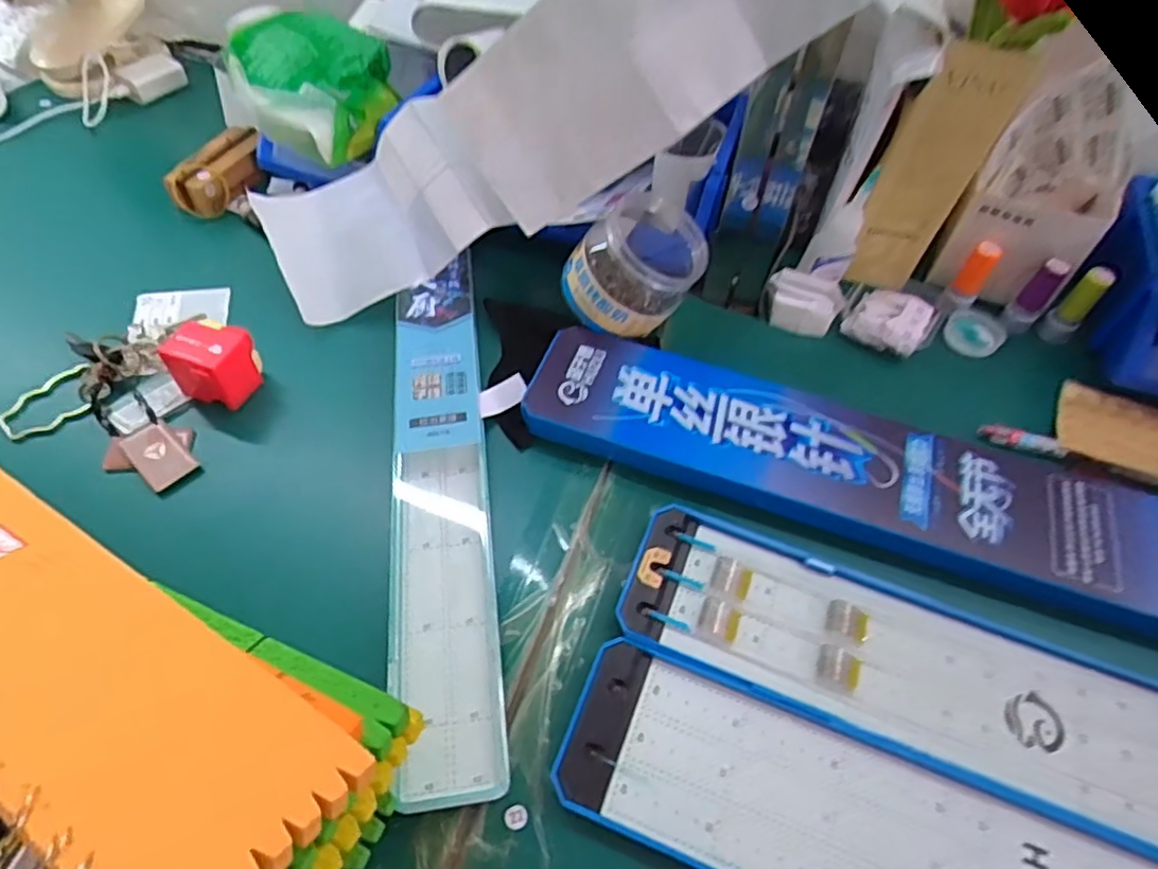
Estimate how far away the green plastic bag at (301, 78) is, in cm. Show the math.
Edges: (226, 67), (391, 67)
Actual span ≈ 13.2 cm
Apparent span = 391 − 226 = 165 px
Focal length ≈ 680 px
Depth = focal length × actual span / apparent span = 680 × 13.2 / 165 = 54.4 cm
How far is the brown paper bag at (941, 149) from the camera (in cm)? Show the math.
Edges: (1002, 49), (850, 282)
Actual span ≈ 19.5 cm
Apparent span = √((1002 − 850)² + (282 − 49)²) = 278 px
Depth = focal length × actual span / apparent span = 680 × 19.5 / 278 = 47.7 cm
